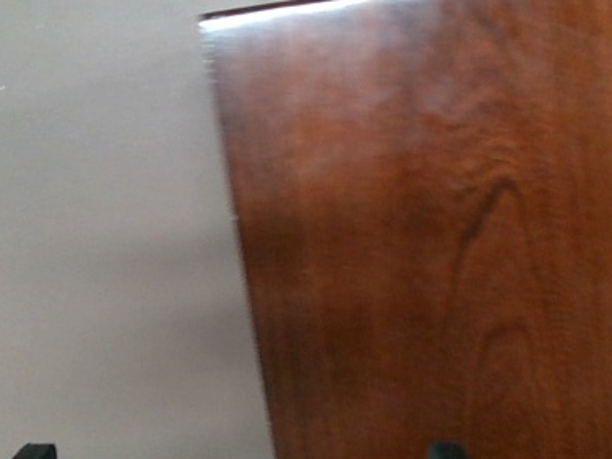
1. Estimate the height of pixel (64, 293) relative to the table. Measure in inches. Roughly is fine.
0 inches
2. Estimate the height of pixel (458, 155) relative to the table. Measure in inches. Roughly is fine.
8 inches
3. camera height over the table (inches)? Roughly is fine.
22 inches
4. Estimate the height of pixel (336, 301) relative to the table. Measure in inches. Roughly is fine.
8 inches
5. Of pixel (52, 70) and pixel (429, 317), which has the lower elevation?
Pixel (52, 70)
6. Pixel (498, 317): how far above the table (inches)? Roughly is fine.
8 inches
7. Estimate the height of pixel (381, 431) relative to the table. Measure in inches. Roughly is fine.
8 inches
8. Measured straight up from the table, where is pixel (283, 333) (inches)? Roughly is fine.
8 inches
